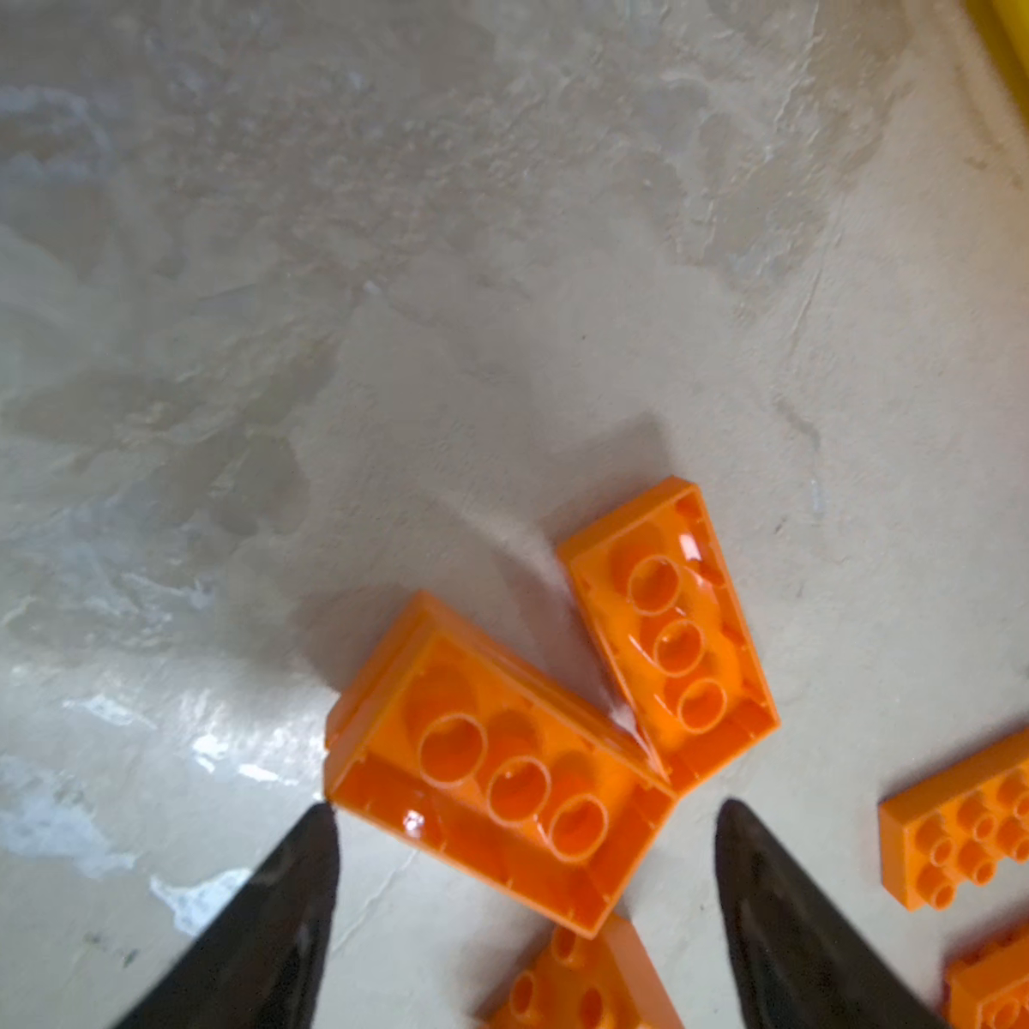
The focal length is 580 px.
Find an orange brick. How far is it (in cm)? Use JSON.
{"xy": [977, 812], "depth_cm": 17.0}
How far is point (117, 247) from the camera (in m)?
0.095
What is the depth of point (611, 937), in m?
0.140
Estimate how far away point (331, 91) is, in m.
0.099
